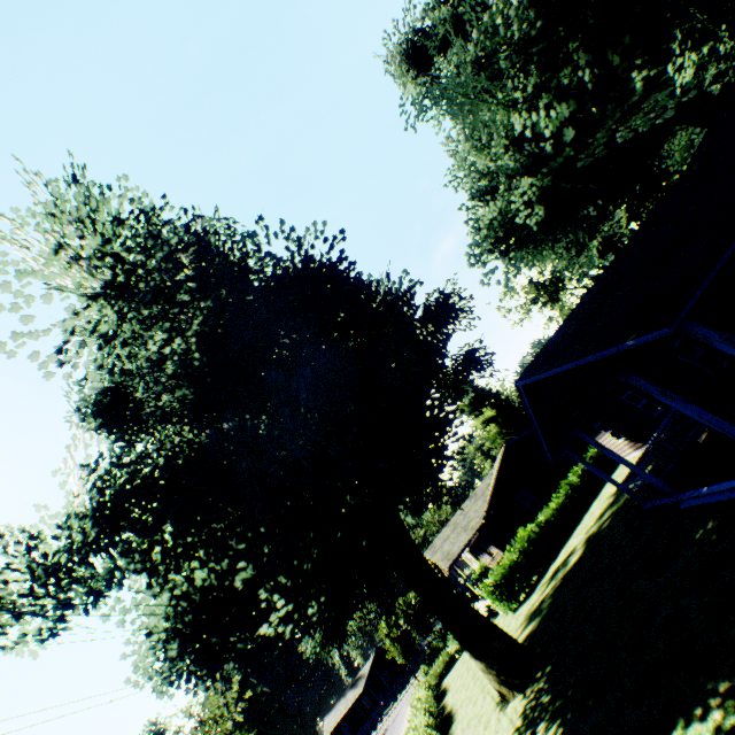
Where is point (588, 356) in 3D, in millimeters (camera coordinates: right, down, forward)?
(4925, -243, 8188)

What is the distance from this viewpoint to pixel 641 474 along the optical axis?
39.9 feet

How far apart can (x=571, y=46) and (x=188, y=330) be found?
926 inches

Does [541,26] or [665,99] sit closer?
[541,26]

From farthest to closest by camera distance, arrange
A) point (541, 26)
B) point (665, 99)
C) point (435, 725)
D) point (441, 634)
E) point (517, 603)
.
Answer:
point (441, 634), point (517, 603), point (435, 725), point (665, 99), point (541, 26)

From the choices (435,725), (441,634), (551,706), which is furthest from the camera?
(441,634)

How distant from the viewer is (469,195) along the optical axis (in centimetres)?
2434

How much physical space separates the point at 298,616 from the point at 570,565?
14.5 metres

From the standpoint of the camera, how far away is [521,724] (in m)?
11.2

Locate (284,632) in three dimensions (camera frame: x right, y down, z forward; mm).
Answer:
(-2455, 7805, 10836)

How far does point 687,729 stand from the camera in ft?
19.0

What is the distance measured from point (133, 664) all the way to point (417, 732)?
13583 millimetres

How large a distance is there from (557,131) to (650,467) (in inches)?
754

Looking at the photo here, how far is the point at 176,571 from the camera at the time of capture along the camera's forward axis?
11.9m

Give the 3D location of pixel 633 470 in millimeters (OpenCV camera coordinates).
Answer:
(8907, 3444, 12312)

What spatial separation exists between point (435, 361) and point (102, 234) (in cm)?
1819

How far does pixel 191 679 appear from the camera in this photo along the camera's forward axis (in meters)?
12.1

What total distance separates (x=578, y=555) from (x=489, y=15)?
928 inches

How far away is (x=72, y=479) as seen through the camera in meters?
9.34

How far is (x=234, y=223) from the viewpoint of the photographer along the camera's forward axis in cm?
1816

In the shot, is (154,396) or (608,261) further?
(608,261)

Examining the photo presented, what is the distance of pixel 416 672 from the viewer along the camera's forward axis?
174ft

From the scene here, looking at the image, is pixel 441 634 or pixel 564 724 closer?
pixel 564 724
